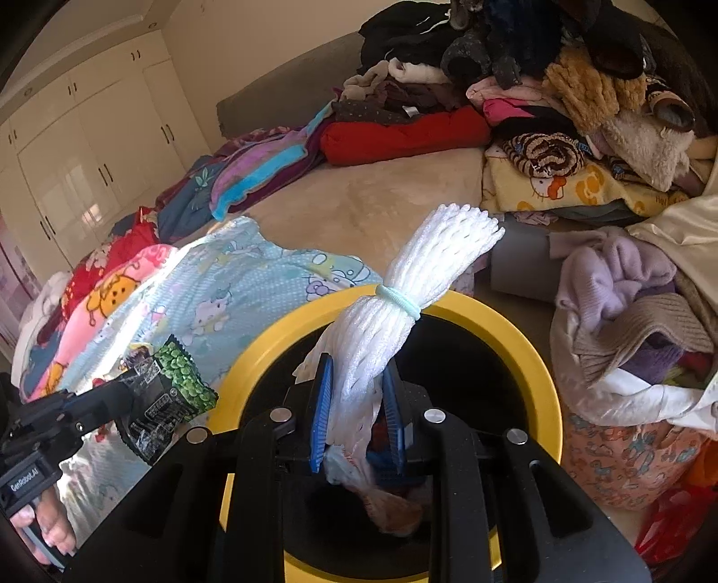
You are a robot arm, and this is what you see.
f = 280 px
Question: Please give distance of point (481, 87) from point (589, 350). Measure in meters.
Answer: approx 0.680 meters

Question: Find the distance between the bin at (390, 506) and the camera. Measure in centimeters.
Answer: I'd estimate 25.6 centimeters.

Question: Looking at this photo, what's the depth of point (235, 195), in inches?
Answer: That's 28.4 inches.

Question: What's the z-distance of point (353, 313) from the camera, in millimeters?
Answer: I'd say 116 millimeters.

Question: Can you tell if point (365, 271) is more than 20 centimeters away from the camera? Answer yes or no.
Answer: yes

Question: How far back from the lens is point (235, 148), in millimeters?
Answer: About 1223 millimeters from the camera.

